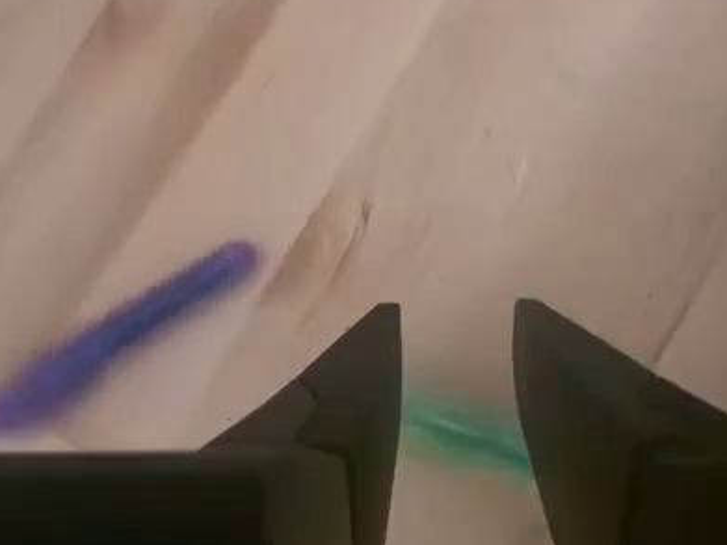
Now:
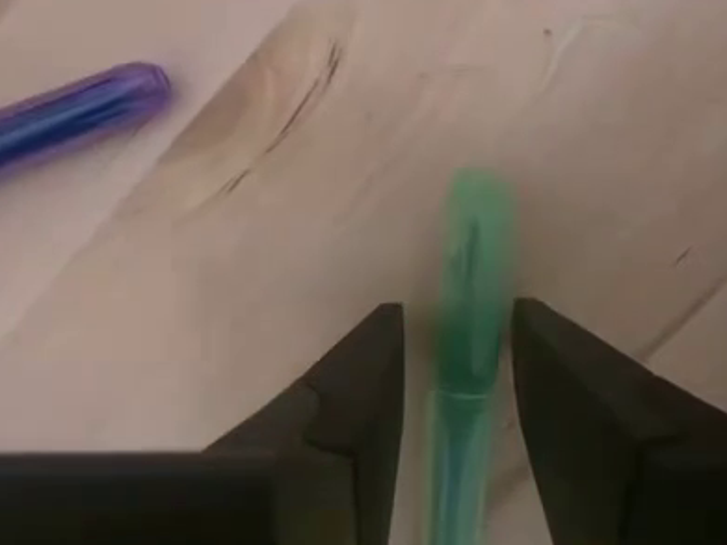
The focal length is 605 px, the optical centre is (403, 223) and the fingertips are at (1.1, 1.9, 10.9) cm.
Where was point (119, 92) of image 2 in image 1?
[223, 264]
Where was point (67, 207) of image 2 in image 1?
[195, 352]
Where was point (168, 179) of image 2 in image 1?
[265, 316]
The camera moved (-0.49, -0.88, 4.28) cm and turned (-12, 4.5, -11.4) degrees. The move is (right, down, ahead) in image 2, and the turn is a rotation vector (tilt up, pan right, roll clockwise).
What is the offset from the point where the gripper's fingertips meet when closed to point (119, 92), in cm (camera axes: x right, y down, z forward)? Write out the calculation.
Match in image 1: (223, 264)
Lens distortion: small
Corrected for the turn = (223, 264) rotated by (12, -4.5, 11.4) degrees = (175, 94)
Disparity in x = 175 - 119 = 56 px
Pixels from centre = 175 - 403 = -228 px
Depth = (focal length · move right - pixels from centre · move ahead) / disparity = (605 · (-0.49) - (-228) · 4.28) / 56 = (-296.45 - (-975.84)) / 56 = 679.39 / 56 = 12.1 cm
Right of the camera = (x - centre x) · depth / focal length = (119 - 403) · 12.1 / 605 = -5.7 cm
Down from the camera = (y - centre y) · depth / focal length = (92 - 223) · 12.1 / 605 = -2.6 cm
Offset = (right, down, depth) - fingertips = (-5.7, -2.6, 12.1) - (1.1, 1.9, 10.9) = (-6.8, -4.5, 1.2) cm
Would the fingertips close on that exact spot? no
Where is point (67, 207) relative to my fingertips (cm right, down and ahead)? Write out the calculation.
Match in image 1: (195, 352)
Lens distortion: small
Corrected for the turn = (195, 352) rotated by (12, -4.5, 11.4) degrees = (135, 177)
Disparity in x = 135 - 67 = 68 px
Pixels from centre = 135 - 403 = -268 px
Depth = (focal length · move right - pixels from centre · move ahead) / disparity = (605 · (-0.49) - (-268) · 4.28) / 68 = (-296.45 - (-1147.04)) / 68 = 850.59 / 68 = 12.5 cm
Right of the camera = (x - centre x) · depth / focal length = (67 - 403) · 12.5 / 605 = -6.9 cm
Down from the camera = (y - centre y) · depth / focal length = (207 - 223) · 12.5 / 605 = -0.3 cm
Offset = (right, down, depth) - fingertips = (-6.9, -0.3, 12.5) - (1.1, 1.9, 10.9) = (-8.0, -2.2, 1.6) cm
Would the fingertips close on that exact spot? no
